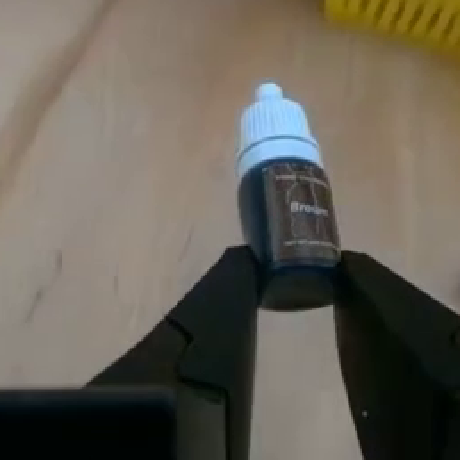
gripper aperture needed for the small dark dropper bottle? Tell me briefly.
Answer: Best guess: 18mm.
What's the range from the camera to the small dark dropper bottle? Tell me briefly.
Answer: Estimated at 102mm.
